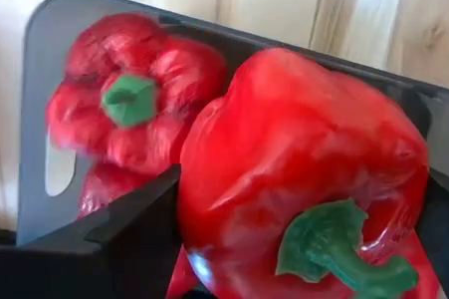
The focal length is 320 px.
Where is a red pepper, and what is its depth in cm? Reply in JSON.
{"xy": [309, 188], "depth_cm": 7.4}
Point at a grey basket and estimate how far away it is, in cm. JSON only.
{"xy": [79, 9], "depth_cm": 19.1}
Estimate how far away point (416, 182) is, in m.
0.087
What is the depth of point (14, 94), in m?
0.210
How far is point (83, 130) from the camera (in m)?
0.130
